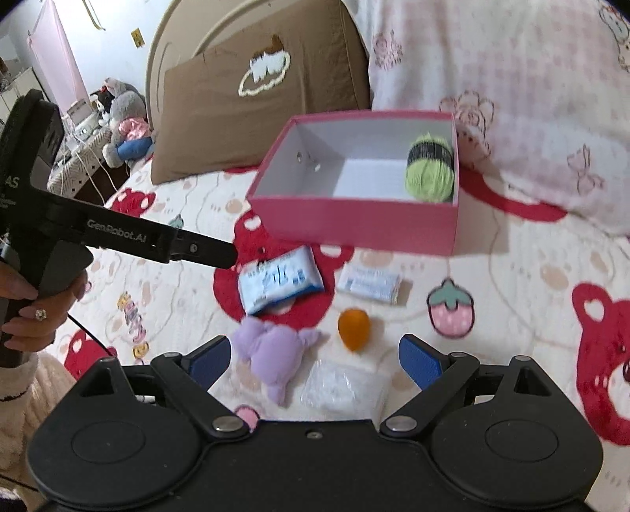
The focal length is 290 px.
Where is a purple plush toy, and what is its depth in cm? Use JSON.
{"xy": [274, 349], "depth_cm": 34.4}
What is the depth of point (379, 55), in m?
0.390
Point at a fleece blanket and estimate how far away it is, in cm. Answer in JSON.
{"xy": [543, 283], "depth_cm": 30.1}
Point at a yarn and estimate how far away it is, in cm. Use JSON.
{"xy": [429, 177], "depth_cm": 37.6}
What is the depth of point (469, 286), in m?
0.341
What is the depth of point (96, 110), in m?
1.066
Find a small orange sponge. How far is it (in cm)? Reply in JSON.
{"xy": [353, 324], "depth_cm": 33.8}
